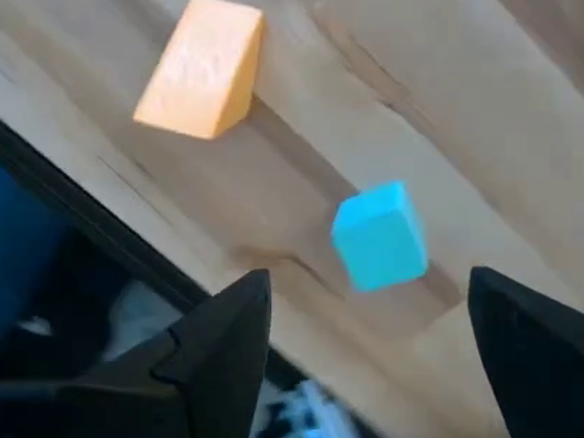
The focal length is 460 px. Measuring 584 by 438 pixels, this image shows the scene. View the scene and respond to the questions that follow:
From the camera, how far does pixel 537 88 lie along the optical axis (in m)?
0.16

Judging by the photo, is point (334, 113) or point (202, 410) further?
point (334, 113)

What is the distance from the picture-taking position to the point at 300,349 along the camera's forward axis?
0.793 ft

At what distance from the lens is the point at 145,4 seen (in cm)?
18.6

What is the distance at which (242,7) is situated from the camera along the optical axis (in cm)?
17.4

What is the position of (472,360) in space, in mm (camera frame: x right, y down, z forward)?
(89, 69, 220)

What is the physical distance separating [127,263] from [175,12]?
12.4 centimetres

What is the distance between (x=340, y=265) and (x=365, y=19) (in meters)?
0.11

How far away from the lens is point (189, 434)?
6.4 cm

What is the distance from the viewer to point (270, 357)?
0.25 meters

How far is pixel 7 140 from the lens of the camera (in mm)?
225

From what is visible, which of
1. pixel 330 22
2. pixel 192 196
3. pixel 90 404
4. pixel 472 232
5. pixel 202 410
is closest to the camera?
pixel 90 404

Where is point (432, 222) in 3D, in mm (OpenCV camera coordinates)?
(61, 2, 195)

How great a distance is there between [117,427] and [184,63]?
13.8 cm

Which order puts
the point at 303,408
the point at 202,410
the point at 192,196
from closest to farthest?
the point at 202,410
the point at 192,196
the point at 303,408

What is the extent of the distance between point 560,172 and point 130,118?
182 millimetres

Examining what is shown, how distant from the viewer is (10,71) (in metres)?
0.21

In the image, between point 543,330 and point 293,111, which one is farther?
point 293,111

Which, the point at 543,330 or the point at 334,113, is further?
the point at 334,113

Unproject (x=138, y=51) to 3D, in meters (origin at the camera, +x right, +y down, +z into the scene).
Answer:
(-0.063, -0.069, 0.194)

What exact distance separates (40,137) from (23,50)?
1.51 inches

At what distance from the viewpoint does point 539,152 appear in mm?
173
